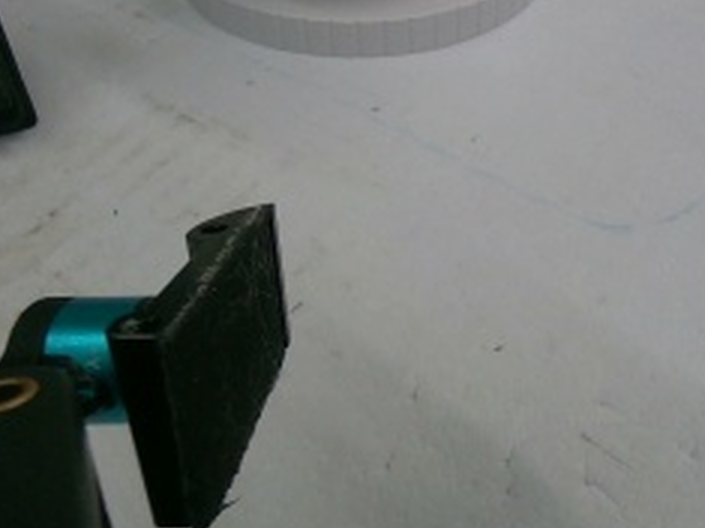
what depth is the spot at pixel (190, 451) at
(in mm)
Depth: 80 millimetres.
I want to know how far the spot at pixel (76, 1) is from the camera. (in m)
0.30 metres or so.
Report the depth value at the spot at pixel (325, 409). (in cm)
16 centimetres.
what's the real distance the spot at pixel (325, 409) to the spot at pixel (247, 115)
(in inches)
Approximately 5 inches.
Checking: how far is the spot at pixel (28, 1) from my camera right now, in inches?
12 inches, roughly.
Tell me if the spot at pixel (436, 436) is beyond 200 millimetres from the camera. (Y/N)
N
